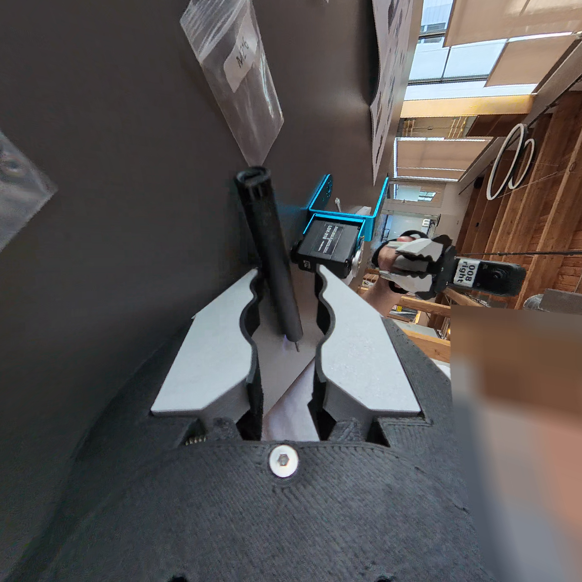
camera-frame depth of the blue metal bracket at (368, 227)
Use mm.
Relative to the camera, the blue metal bracket at (368, 227) sits at a depth of 205 mm.
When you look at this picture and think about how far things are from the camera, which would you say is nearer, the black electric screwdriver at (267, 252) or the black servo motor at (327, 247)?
Between the black electric screwdriver at (267, 252) and the black servo motor at (327, 247), the one that comes first in depth is the black electric screwdriver.
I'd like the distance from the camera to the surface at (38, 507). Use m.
Along the camera's viewing axis, the surface at (38, 507) is 0.069 m out.
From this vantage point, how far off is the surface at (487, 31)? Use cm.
The surface at (487, 31) lies at roughly 357.2 cm from the camera.
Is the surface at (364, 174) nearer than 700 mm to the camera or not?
Yep.
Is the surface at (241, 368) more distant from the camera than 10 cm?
Nope.
